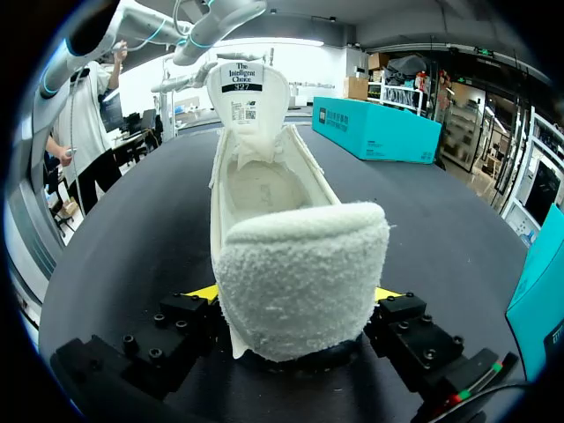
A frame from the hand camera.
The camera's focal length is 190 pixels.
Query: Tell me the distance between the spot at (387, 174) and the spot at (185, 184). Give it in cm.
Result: My estimate is 39.8 cm.
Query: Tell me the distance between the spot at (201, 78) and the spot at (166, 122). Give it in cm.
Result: My estimate is 71.4 cm.
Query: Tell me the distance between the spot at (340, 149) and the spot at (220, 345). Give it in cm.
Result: My estimate is 48.9 cm.
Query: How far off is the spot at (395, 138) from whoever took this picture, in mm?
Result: Depth: 383 mm.
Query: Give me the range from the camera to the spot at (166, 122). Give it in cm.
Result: Roughly 147.6 cm.
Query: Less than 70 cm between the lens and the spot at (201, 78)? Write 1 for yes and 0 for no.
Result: 0
